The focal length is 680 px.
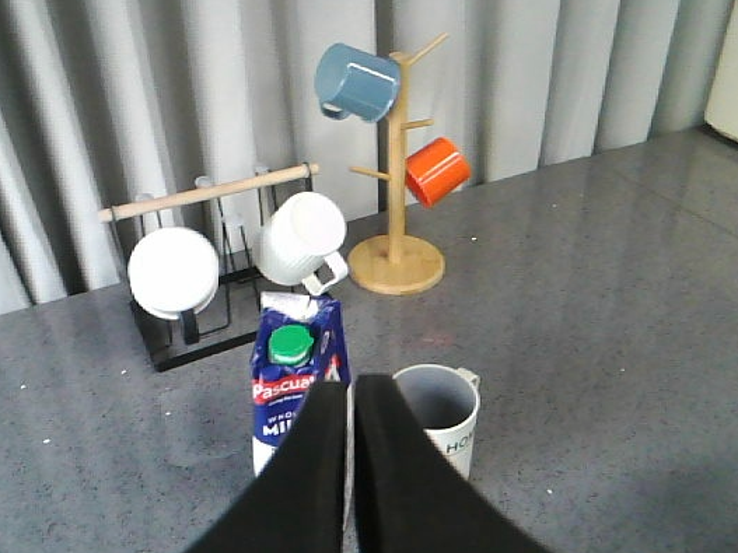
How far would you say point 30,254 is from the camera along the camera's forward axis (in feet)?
2.760

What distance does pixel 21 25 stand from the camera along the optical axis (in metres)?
0.704

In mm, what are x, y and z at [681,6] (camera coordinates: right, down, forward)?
(486, -421, 1063)

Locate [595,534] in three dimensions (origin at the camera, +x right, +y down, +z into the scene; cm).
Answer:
(19.2, 21.8, 59.7)

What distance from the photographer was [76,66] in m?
0.764

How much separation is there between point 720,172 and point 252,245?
2.473ft

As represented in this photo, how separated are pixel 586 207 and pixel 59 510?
77.9 centimetres

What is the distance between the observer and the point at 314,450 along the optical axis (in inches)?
3.47

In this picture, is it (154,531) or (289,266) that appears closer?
(154,531)

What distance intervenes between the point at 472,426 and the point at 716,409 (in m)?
0.283

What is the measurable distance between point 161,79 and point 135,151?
9.3cm

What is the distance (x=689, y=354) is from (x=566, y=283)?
17.0cm

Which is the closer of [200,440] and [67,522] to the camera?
[67,522]

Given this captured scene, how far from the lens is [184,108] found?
2.793ft

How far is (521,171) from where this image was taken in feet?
3.586

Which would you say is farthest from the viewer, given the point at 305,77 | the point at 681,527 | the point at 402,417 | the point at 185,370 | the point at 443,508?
the point at 305,77

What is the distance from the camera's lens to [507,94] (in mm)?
996

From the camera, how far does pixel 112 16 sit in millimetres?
728

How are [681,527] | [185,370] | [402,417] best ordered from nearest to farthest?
[402,417]
[681,527]
[185,370]

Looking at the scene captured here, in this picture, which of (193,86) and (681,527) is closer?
(681,527)

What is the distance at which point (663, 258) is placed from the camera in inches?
35.82

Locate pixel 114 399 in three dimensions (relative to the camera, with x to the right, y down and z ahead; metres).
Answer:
(-0.270, 0.130, 0.737)

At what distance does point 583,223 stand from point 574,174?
149 mm
